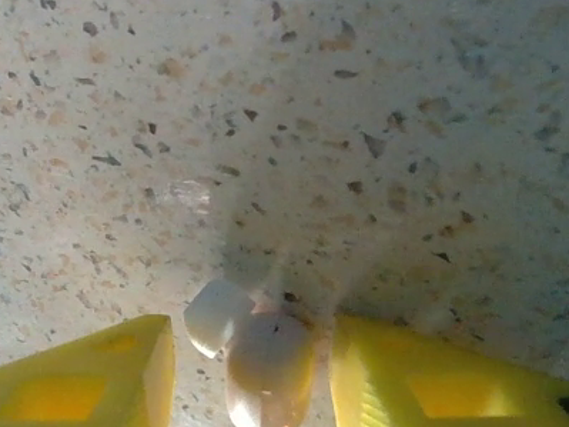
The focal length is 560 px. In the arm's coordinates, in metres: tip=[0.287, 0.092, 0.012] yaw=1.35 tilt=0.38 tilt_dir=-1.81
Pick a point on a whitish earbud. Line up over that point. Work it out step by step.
Whitish earbud: pixel (254, 360)
Where the gripper would land: (251, 343)
Gap right in the picture ~ 0.003 m
Gap up in the picture ~ 0.002 m
Picture right, in the arm's axes = (cos(yaw), sin(yaw)) = (cos(1.35), sin(1.35)) = (0.219, 0.976)
Picture up, in the arm's axes = (-sin(yaw), cos(yaw)) = (-0.976, 0.219)
Move = gap right * picture right + gap up * picture up = 0.003 * (0.219, 0.976) + 0.002 * (-0.976, 0.219) = (-0.001, 0.003) m
New position = tip + move = (0.287, 0.092) + (-0.001, 0.003) = (0.286, 0.095) m
Distance to move = sqrt((-0.001)**2 + 0.003**2) = 0.003 m
Lined up already (within 0.02 m)? 0.003 < 0.02, so yes
